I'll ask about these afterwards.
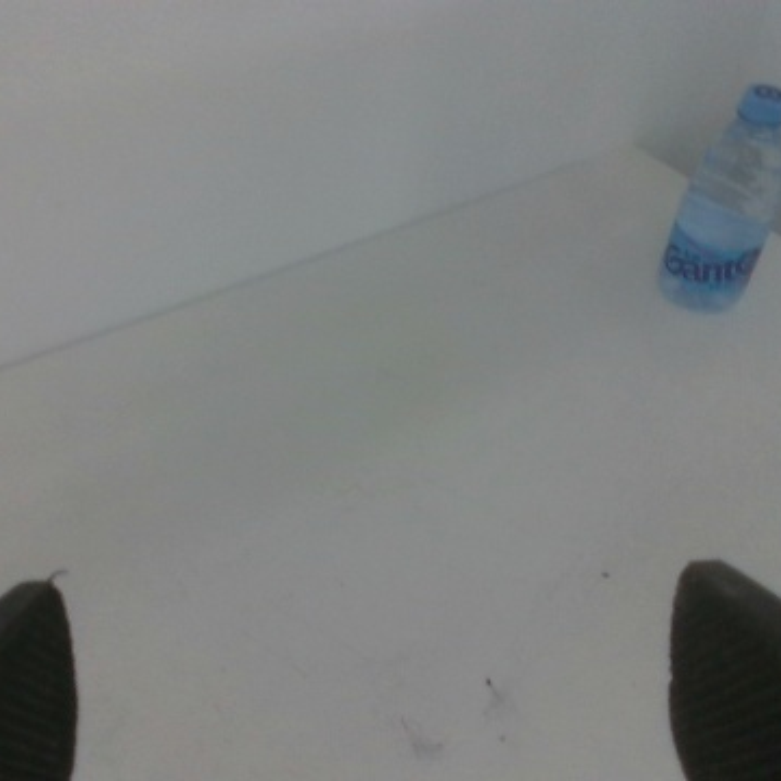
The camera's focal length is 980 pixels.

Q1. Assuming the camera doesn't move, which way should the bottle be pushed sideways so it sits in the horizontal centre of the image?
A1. left

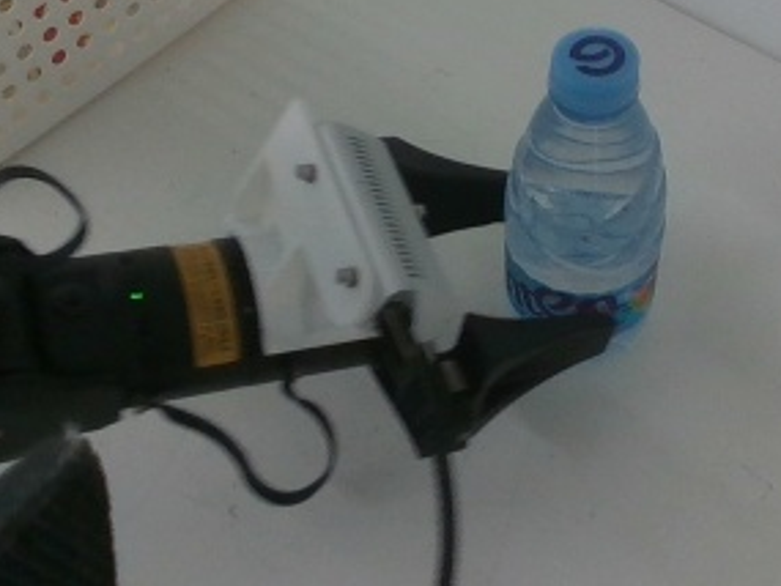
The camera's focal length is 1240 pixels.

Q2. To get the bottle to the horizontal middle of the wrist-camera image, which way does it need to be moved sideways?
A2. left

